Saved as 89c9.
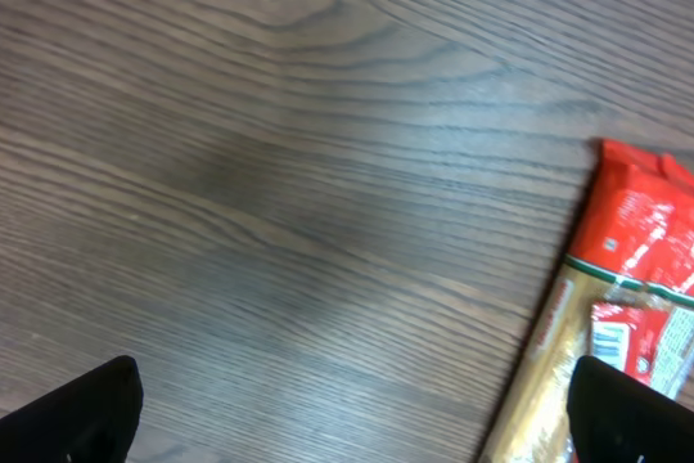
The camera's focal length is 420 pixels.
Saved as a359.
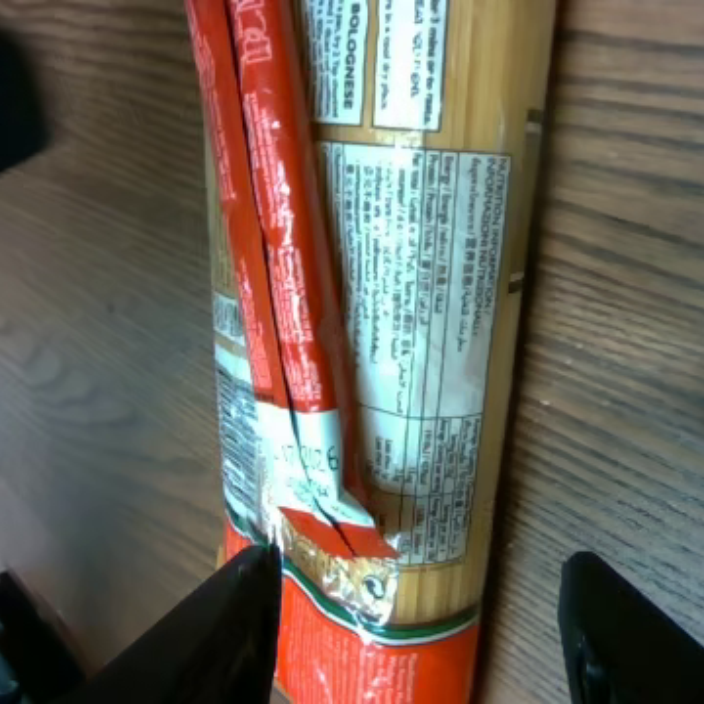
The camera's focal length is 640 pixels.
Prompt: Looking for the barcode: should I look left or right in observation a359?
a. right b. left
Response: b

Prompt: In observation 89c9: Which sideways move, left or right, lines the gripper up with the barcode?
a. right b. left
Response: a

